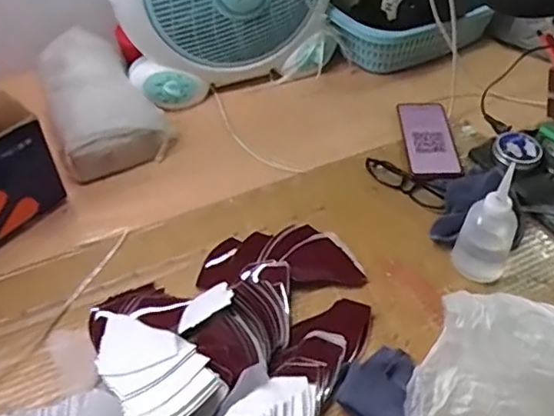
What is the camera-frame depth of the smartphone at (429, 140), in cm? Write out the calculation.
Opposite edges: (419, 103), (438, 177)
True size across the line of sight ~ 11.7 cm
Apparent size = sqrt((438 - 419)**2 + (177 - 103)**2) = 76 px
Focal length ~ 580 px
Depth = focal length * true size / apparent size = 580 * 11.7 / 76 = 89.3 cm
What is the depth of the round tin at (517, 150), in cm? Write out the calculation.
Opposite edges: (491, 151), (543, 151)
True size across the line of sight ~ 7.6 cm
Apparent size = 543 - 491 = 52 px
Depth = focal length * true size / apparent size = 580 * 7.6 / 52 = 84.8 cm
